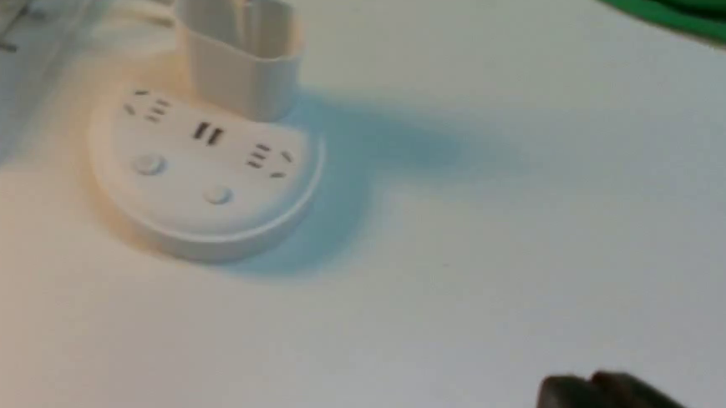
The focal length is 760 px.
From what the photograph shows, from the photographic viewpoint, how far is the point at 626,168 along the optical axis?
1.674 feet

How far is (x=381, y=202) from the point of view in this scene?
46.3 cm

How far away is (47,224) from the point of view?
0.414 m

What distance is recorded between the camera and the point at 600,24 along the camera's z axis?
0.571 m

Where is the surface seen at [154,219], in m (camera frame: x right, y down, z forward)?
(-0.111, 0.008, 0.397)

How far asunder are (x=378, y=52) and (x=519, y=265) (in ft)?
0.571

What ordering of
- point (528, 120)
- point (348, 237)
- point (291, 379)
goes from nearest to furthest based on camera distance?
point (291, 379) → point (348, 237) → point (528, 120)

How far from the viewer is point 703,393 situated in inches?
17.39

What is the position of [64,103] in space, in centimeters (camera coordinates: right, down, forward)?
(-18.3, -6.2, 45.4)

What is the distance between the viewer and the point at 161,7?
0.504 meters

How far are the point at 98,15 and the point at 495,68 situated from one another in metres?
0.269

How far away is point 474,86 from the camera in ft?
1.711

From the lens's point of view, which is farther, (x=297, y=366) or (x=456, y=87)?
(x=456, y=87)

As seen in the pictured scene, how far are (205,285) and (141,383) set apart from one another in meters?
0.064

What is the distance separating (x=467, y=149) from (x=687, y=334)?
0.168 metres

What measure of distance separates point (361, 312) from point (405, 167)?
4.06 inches

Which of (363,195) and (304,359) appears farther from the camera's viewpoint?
(363,195)

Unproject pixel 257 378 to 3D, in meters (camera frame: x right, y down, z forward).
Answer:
(-0.055, 0.092, 0.395)

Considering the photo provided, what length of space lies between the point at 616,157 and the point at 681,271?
0.084m

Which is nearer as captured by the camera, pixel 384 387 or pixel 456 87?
pixel 384 387

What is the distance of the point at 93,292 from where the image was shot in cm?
39.9

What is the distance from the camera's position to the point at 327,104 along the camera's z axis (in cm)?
49.1

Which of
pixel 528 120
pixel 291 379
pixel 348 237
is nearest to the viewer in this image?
pixel 291 379
